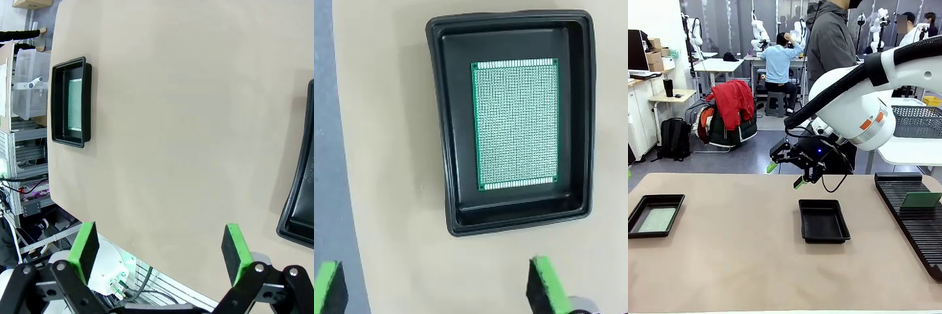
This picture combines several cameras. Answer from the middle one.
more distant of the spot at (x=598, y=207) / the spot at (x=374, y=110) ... the spot at (x=598, y=207)
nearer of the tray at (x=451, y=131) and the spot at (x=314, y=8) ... the tray at (x=451, y=131)
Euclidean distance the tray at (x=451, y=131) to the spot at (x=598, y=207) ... 18 centimetres
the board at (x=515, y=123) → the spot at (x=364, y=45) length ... 15 centimetres
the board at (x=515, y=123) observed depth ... 31 centimetres
